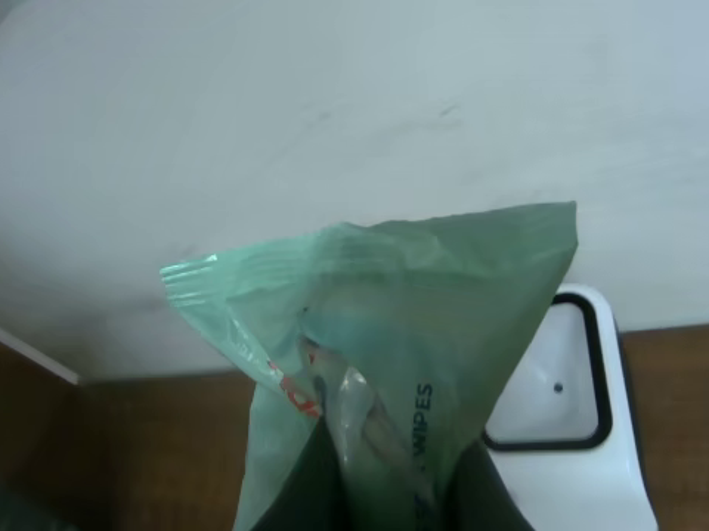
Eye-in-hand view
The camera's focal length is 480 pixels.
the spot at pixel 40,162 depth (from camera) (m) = 0.377
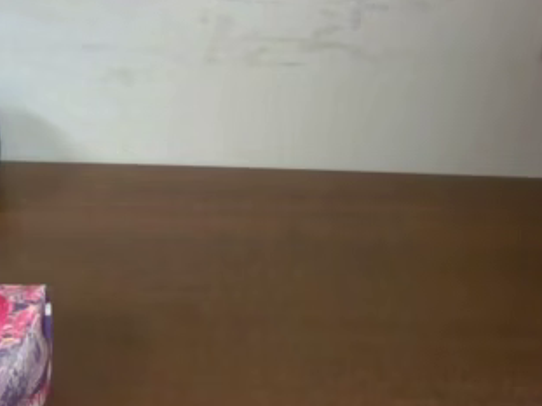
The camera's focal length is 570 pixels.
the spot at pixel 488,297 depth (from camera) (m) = 0.453
